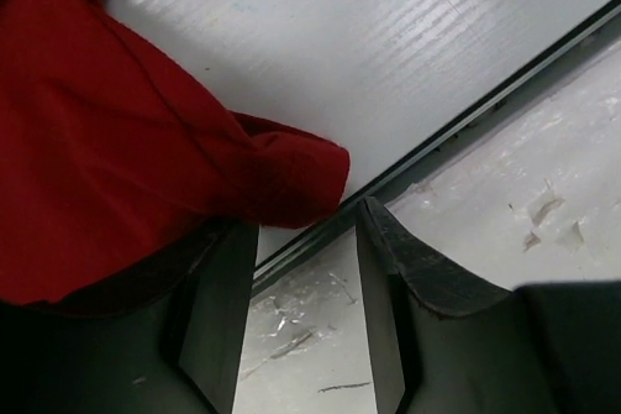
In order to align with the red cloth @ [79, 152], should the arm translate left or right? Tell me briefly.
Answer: Left, I think.
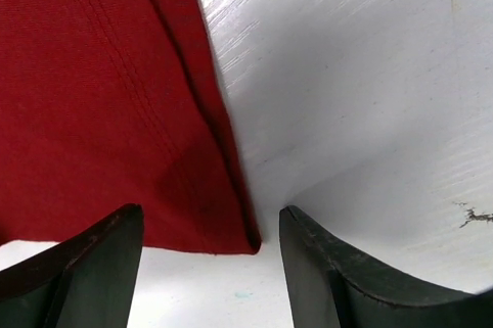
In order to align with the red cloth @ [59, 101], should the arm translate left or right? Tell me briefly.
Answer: Left, I think.
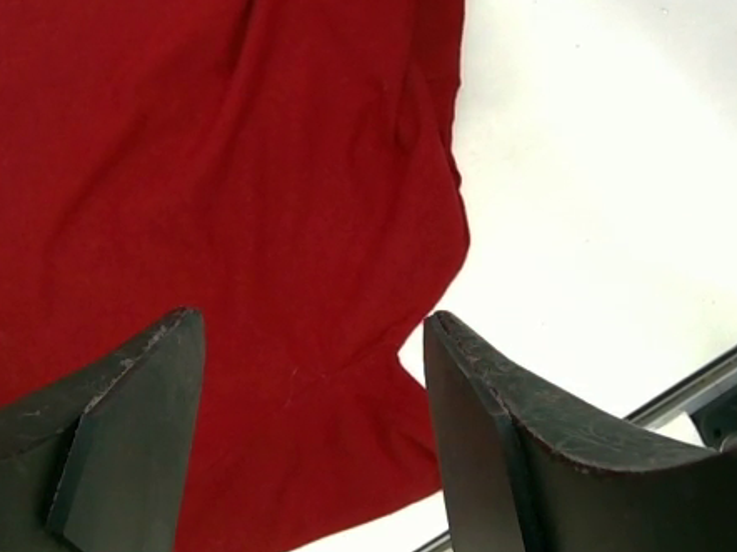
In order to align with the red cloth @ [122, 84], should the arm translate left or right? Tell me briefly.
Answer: Left, I think.
